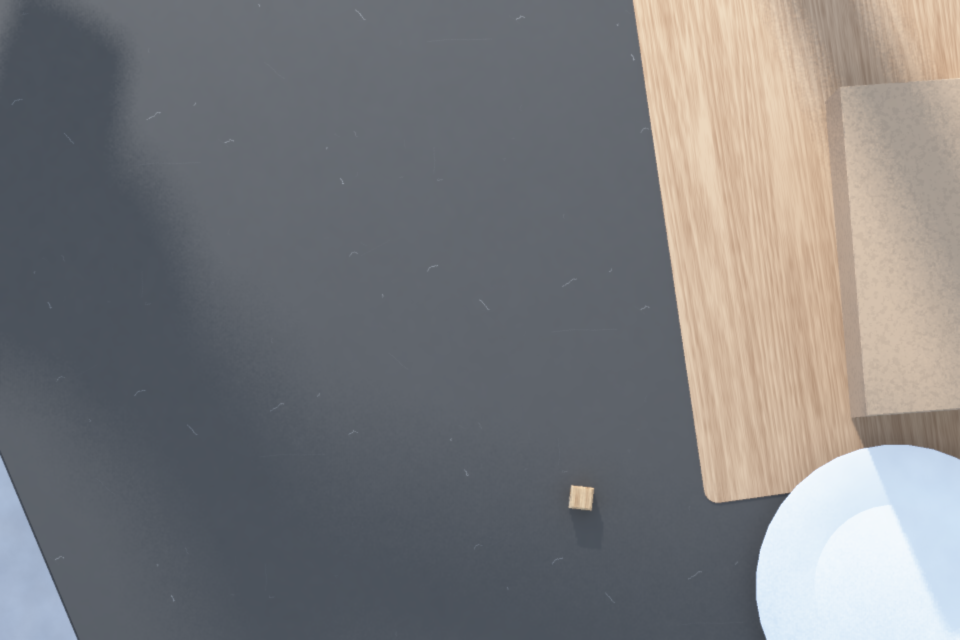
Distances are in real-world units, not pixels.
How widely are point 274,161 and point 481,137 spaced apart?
16.5cm

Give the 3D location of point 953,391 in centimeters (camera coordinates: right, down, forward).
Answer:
(35.8, 5.4, 214.5)

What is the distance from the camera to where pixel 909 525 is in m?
2.228

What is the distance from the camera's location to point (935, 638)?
2.224m

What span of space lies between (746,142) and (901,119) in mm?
143

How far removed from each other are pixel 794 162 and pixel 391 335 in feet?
1.139

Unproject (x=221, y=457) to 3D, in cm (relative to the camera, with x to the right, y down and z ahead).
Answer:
(-20.4, 10.8, 223.5)

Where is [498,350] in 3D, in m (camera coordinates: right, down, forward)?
(0.015, 0.024, 2.239)

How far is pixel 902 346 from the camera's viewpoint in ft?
7.042

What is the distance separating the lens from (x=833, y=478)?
2220mm

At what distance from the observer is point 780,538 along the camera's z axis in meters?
2.217

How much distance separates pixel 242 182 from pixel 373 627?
0.366 meters

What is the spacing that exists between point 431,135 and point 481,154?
42 mm

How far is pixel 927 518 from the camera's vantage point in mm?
2228

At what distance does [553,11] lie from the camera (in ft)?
7.391

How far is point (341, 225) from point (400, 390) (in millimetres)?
139

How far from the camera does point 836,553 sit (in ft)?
7.306

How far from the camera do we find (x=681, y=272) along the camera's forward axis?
2.241 meters
